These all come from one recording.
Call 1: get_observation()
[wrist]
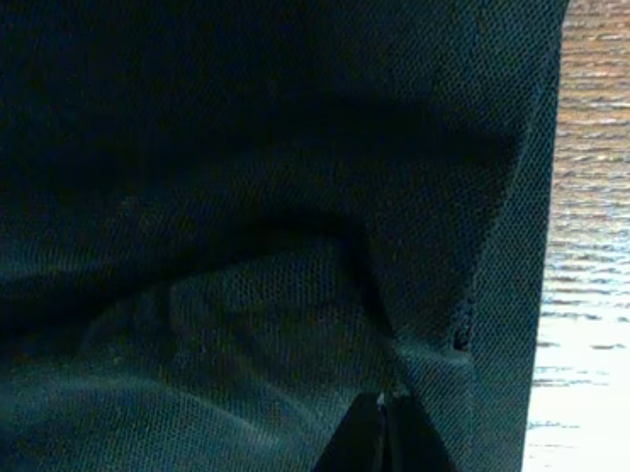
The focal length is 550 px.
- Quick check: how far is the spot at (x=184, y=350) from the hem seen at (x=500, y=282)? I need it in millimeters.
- ~70 mm
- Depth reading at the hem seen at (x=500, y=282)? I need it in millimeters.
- ~109 mm
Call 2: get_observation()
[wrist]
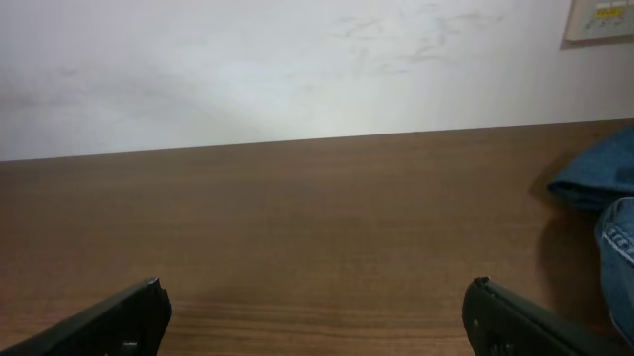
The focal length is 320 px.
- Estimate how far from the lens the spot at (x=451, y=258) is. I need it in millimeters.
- ~324 mm
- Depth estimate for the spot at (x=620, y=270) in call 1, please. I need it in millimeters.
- ~104 mm
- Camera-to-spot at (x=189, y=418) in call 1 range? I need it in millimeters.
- ~132 mm
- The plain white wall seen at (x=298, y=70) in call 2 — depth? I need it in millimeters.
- ~570 mm
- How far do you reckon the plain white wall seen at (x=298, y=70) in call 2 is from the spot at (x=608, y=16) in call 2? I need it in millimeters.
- ~493 mm
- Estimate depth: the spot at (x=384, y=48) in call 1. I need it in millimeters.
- ~100 mm
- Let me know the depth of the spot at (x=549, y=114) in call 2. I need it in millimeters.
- ~576 mm
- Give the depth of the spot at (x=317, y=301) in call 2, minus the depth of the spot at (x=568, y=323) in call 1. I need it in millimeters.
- 185 mm
